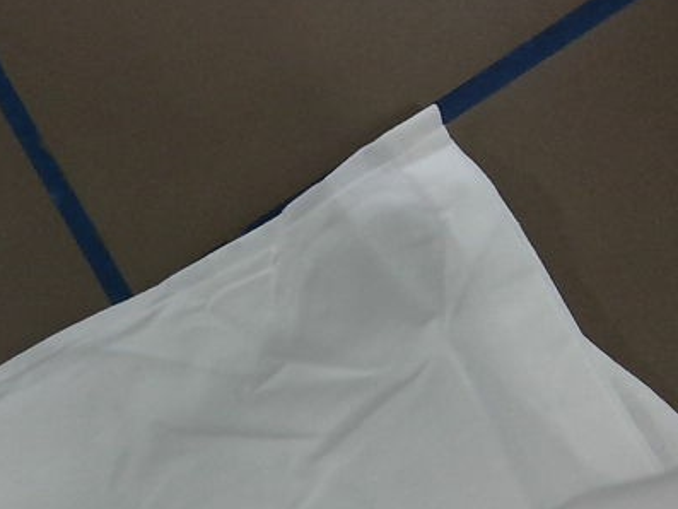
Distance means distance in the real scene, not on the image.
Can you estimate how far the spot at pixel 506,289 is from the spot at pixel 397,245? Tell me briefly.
Around 4.4 centimeters.
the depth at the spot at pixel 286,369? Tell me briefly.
31.0 centimeters from the camera.
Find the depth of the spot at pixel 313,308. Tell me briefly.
30.9 centimeters or so.
